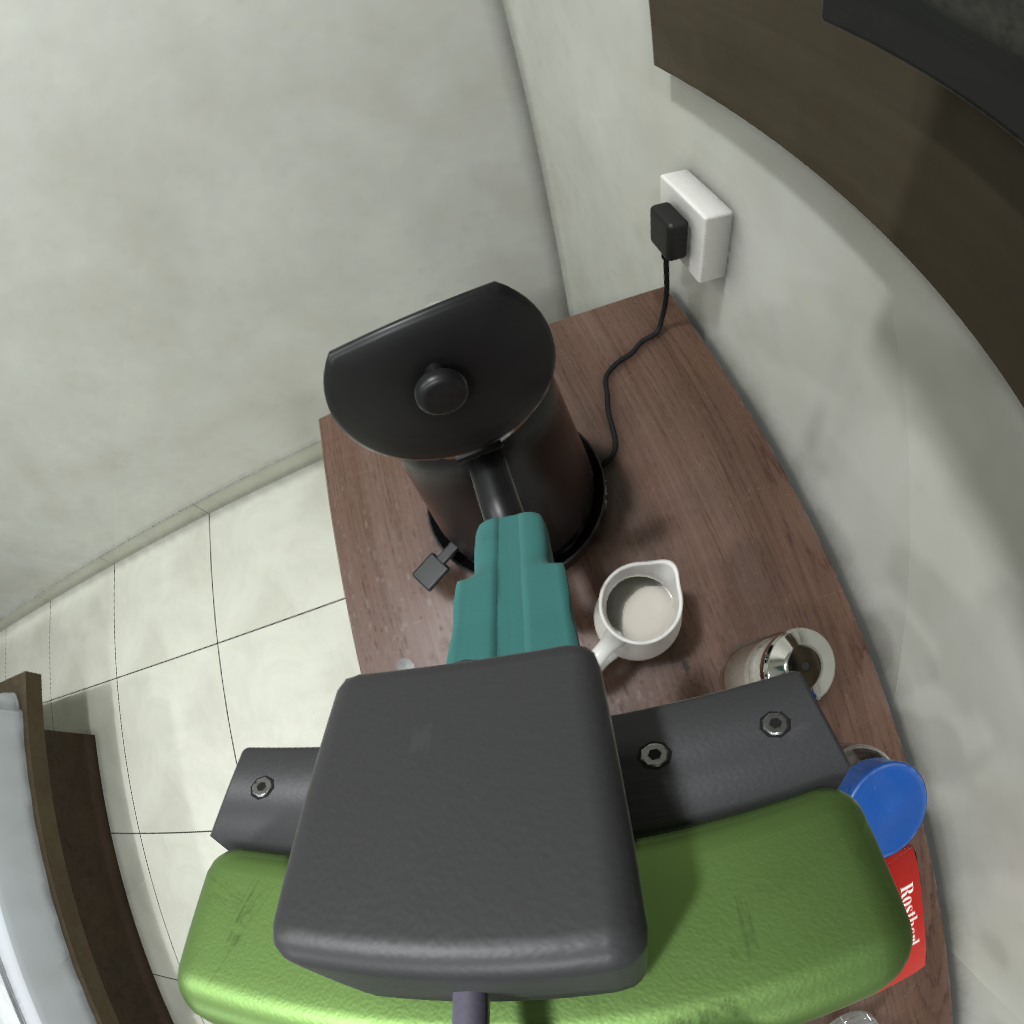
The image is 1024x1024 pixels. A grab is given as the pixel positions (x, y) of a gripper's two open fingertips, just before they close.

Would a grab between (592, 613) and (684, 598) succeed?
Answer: Yes

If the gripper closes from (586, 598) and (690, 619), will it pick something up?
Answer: Yes

